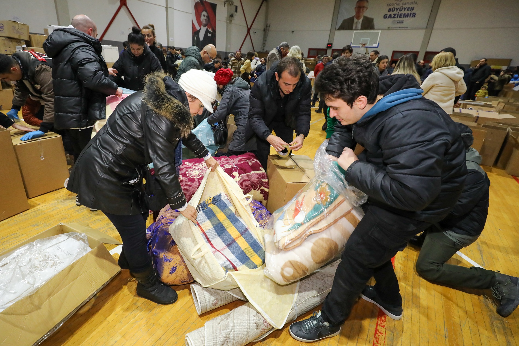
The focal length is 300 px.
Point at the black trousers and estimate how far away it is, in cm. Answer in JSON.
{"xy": [369, 261], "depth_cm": 145.7}
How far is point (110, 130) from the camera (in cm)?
151.0
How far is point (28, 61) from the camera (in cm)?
251.0
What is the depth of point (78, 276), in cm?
160.1
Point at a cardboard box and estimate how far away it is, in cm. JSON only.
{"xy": [41, 162], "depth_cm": 266.7}
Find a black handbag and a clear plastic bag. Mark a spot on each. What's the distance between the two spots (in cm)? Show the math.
Black handbag: at (151, 181), depth ≈ 162.1 cm
Clear plastic bag: at (336, 177), depth ≈ 158.6 cm
Gap across the image ≈ 98.2 cm
Depth gap = 162.1 - 158.6 = 3.5 cm
Total distance = √(gap across the image² + depth gap²) = √(98.2² + 3.5²) = 98.3 cm
